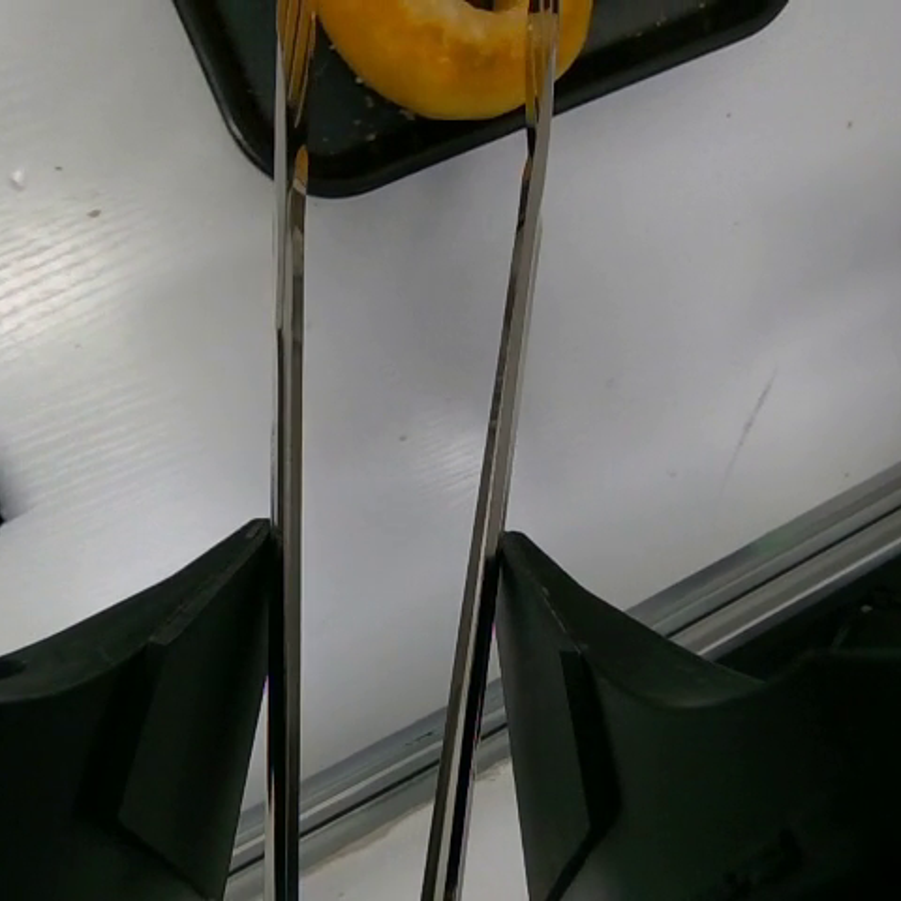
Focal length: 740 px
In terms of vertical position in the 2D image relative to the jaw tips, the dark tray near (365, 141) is further up.
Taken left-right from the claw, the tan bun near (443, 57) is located 1.5 cm to the right.
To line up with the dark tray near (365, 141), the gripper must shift left.
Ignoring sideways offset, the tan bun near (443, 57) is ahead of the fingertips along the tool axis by 17.0 cm.
